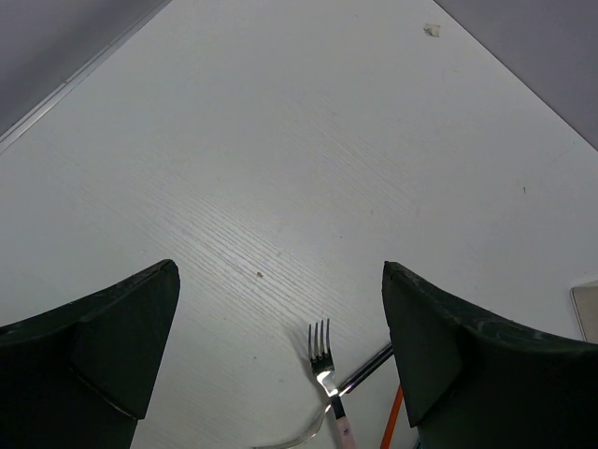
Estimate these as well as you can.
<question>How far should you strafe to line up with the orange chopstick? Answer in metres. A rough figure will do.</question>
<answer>0.11m to the right.</answer>
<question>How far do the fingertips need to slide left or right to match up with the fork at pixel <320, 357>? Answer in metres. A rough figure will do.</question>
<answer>0.03m to the right.</answer>
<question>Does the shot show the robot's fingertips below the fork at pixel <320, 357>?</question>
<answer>No.</answer>
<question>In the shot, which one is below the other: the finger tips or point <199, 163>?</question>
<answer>The finger tips.</answer>
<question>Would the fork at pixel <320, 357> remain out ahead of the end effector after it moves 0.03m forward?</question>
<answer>Yes.</answer>
